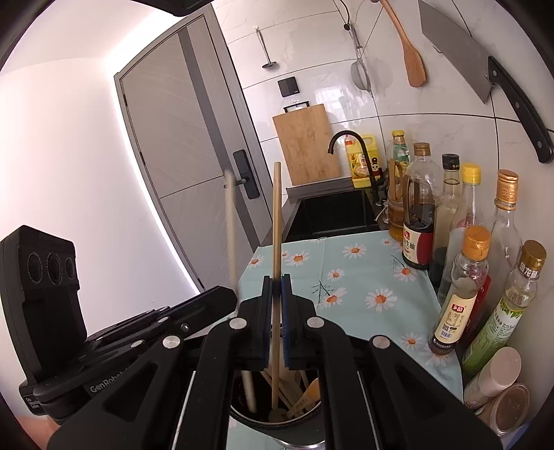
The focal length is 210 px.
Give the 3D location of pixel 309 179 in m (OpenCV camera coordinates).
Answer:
(0.170, -0.249, 1.030)

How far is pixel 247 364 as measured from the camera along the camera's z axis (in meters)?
0.066

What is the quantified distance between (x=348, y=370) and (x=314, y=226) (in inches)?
40.32

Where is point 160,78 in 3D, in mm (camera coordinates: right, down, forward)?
(-723, -956, 940)

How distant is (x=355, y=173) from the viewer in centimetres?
91.3

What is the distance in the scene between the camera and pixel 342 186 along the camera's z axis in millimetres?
992

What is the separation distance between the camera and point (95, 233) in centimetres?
99.1

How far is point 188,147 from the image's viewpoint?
114.4cm

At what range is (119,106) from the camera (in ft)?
3.493

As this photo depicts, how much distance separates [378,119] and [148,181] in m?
1.509

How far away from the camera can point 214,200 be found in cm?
128.0

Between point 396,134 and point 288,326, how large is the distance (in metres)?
0.607

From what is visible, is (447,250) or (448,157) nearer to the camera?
(448,157)

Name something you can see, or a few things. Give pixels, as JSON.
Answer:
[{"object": "bottles", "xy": [461, 287]}, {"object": "dark utensil holder", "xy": [277, 421]}]

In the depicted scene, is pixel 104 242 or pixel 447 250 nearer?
pixel 447 250

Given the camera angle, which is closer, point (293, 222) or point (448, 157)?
point (448, 157)

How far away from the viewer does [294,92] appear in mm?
845

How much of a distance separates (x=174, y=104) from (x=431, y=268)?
1415 millimetres
